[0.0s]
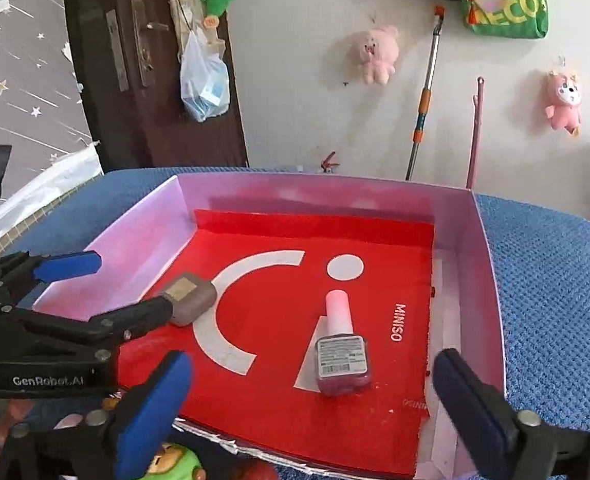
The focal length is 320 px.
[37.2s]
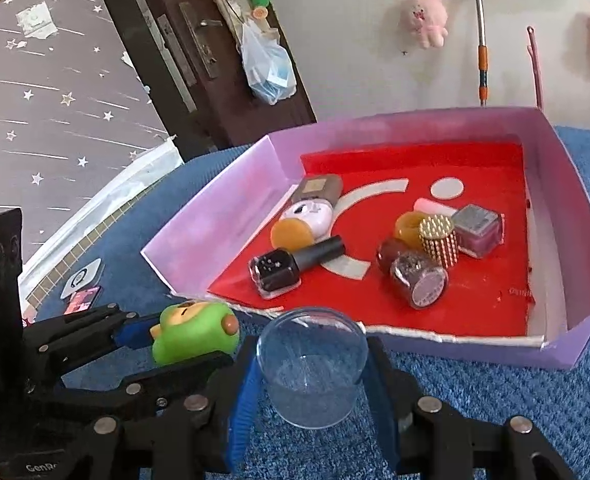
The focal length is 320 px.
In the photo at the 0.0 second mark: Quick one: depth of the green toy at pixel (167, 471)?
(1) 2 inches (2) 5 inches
(2) 5 inches
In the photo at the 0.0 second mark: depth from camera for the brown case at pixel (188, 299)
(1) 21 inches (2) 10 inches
(2) 10 inches
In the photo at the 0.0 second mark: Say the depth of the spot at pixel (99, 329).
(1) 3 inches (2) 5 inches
(2) 5 inches
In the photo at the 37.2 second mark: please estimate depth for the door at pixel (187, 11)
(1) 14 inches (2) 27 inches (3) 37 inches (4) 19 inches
(2) 27 inches
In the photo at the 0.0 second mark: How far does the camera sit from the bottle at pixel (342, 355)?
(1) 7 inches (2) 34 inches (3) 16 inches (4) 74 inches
(1) 7 inches
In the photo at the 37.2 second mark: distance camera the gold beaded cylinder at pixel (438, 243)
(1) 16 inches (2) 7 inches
(2) 7 inches
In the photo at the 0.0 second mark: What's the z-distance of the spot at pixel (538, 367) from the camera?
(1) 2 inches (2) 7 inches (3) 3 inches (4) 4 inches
(2) 7 inches
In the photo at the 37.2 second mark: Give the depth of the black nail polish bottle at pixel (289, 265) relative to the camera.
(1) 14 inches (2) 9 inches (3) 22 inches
(2) 9 inches
